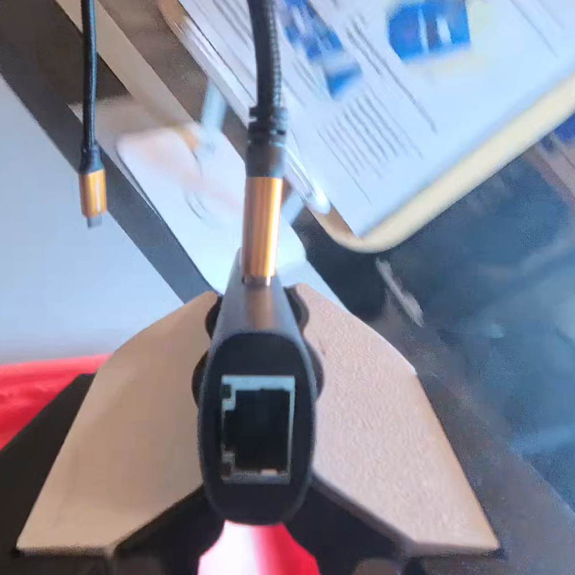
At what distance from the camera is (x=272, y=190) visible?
89mm

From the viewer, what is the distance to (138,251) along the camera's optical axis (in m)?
0.477

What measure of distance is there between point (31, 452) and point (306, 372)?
5.0 cm

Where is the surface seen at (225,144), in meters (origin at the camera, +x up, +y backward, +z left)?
(0.188, -0.627, 0.088)

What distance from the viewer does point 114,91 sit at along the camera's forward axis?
0.573 meters

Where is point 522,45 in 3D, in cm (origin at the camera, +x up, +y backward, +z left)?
(17.0, -35.6, -16.6)

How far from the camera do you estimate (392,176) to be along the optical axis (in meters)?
0.397

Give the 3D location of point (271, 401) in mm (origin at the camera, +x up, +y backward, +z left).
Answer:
(-16, -60, 2)

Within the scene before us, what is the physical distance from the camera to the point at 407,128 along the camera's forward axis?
1.274 feet

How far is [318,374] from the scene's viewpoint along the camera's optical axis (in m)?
0.094

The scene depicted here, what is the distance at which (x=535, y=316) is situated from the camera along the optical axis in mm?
2406

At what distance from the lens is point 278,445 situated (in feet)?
0.199

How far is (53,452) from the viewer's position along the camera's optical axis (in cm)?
7.2

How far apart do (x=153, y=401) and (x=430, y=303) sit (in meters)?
1.986
